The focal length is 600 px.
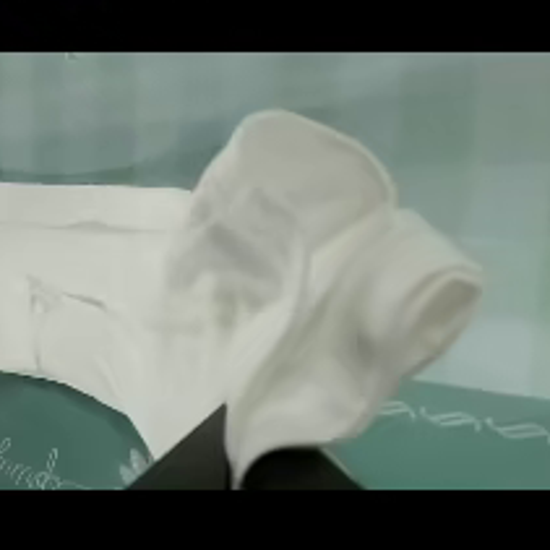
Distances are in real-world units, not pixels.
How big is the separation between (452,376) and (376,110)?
150mm

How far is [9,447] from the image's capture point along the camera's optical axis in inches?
20.59

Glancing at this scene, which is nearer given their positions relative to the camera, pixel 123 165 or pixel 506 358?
pixel 506 358

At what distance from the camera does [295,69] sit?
356mm

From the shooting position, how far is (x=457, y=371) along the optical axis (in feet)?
1.067

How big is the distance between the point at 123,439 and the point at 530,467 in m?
0.287

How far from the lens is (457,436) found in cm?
32.5

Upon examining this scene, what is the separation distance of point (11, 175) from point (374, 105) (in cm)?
32.2

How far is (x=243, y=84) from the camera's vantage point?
0.375m

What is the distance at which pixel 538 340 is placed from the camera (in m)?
0.304

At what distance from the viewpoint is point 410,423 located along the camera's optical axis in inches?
13.29

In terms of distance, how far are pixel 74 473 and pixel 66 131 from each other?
27.8cm

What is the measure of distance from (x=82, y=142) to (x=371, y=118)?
233 millimetres

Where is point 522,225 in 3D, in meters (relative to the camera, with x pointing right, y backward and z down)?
(0.120, -0.302, -0.024)

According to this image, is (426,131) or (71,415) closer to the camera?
(426,131)

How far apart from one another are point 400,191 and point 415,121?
0.037 meters

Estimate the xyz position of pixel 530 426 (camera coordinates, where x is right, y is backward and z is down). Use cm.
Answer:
(12.8, -30.7, 7.6)

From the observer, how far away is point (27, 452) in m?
0.511

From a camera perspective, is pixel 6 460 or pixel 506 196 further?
pixel 6 460

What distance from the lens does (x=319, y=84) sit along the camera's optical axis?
34.9 centimetres

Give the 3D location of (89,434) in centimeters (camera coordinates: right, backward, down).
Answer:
(-15.0, -47.1, 12.9)
